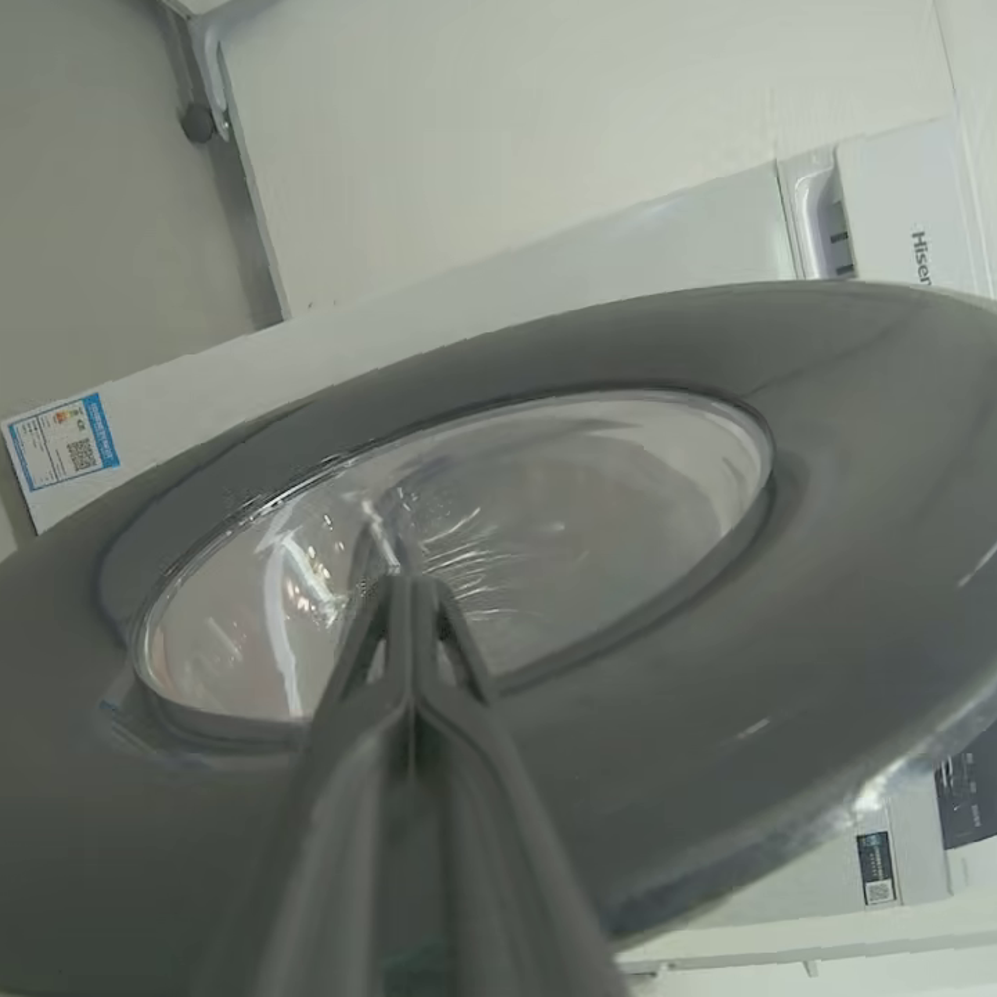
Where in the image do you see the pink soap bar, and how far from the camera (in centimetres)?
I can't answer that: there isn't a pink soap bar in the photo.
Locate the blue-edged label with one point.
(64, 439)
